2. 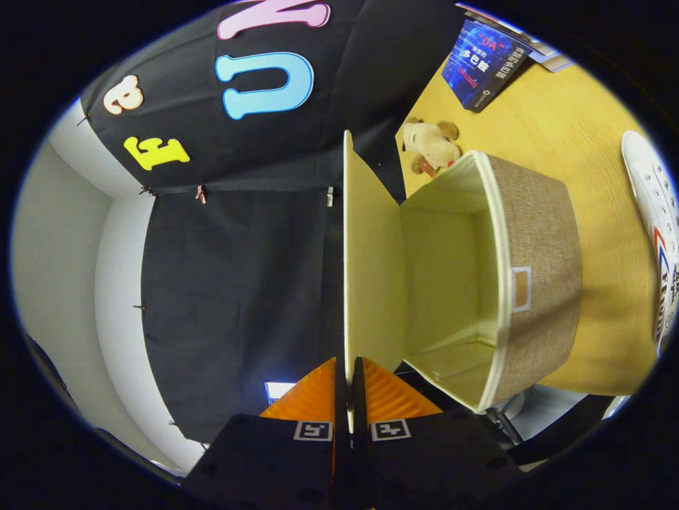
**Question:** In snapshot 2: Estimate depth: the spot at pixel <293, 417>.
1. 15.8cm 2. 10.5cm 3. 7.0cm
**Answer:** 3. 7.0cm

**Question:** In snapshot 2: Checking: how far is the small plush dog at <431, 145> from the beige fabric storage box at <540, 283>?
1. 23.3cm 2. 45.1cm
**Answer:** 2. 45.1cm

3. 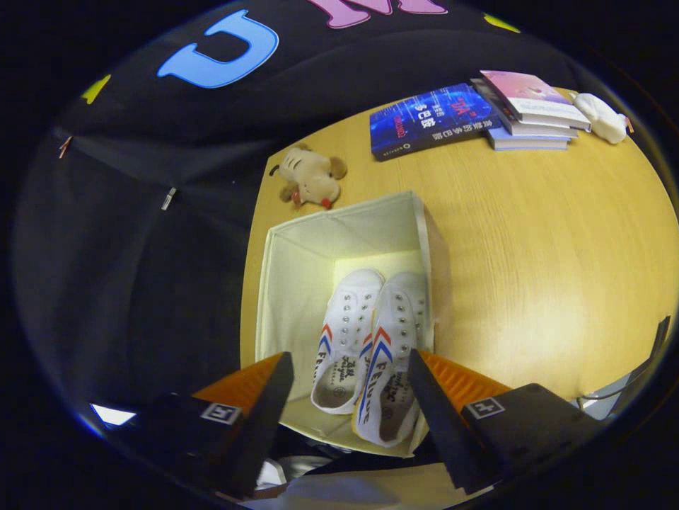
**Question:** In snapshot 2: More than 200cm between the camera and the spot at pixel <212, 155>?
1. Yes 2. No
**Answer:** 2. No

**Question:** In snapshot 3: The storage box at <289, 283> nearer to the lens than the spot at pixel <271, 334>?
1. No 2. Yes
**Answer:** 1. No

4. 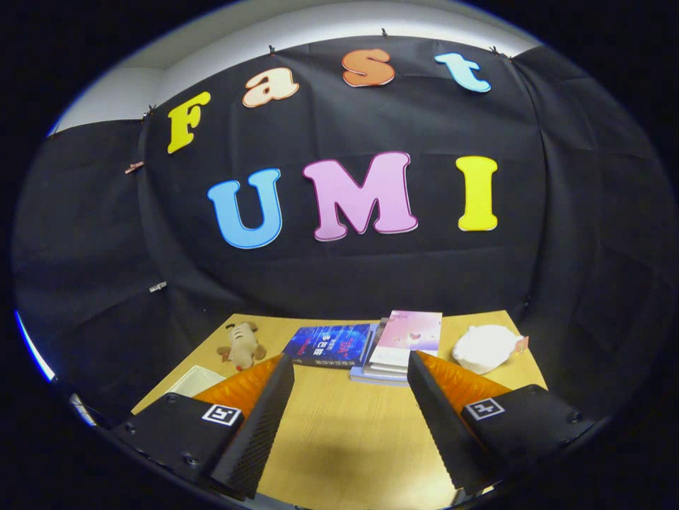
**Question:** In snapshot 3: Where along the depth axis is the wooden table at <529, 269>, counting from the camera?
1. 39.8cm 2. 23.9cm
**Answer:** 2. 23.9cm

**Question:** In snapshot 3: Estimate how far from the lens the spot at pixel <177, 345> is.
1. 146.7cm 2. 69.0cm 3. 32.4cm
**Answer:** 2. 69.0cm

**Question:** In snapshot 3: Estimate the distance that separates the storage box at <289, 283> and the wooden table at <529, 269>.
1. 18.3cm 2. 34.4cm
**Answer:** 2. 34.4cm

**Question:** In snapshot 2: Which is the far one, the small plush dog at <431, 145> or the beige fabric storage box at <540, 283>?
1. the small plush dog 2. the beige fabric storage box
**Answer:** 1. the small plush dog

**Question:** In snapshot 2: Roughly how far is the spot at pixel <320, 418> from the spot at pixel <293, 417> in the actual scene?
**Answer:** 1.1cm

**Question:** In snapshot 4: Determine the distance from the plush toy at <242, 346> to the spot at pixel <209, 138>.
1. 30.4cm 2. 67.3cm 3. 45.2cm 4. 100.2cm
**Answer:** 4. 100.2cm

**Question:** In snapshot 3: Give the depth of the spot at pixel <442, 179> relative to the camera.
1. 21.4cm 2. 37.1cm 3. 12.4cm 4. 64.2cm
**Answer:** 2. 37.1cm

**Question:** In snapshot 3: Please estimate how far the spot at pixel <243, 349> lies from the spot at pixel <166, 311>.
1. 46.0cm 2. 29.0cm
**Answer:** 1. 46.0cm

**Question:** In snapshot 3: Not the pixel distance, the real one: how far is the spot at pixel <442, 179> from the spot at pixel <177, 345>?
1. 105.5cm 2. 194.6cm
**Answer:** 1. 105.5cm

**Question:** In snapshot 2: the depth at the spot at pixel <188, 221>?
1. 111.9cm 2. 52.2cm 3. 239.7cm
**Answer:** 1. 111.9cm

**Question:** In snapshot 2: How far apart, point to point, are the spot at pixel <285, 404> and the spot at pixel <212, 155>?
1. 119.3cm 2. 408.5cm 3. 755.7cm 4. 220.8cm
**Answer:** 1. 119.3cm

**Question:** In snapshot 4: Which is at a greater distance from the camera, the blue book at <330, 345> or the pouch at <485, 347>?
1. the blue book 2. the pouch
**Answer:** 1. the blue book

